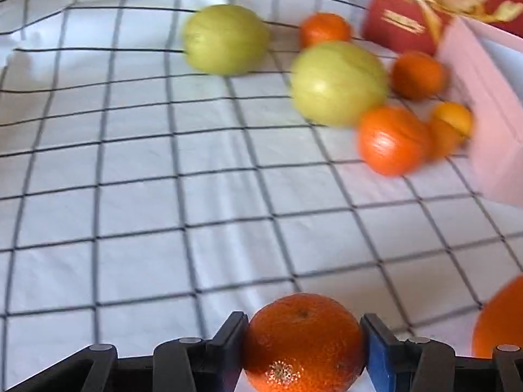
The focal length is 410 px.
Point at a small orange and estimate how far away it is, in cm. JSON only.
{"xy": [304, 347], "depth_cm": 11.9}
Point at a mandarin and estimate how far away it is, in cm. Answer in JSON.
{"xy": [322, 26], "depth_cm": 32.1}
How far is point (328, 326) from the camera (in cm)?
12.3
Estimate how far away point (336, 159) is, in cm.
25.9
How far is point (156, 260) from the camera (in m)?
0.19
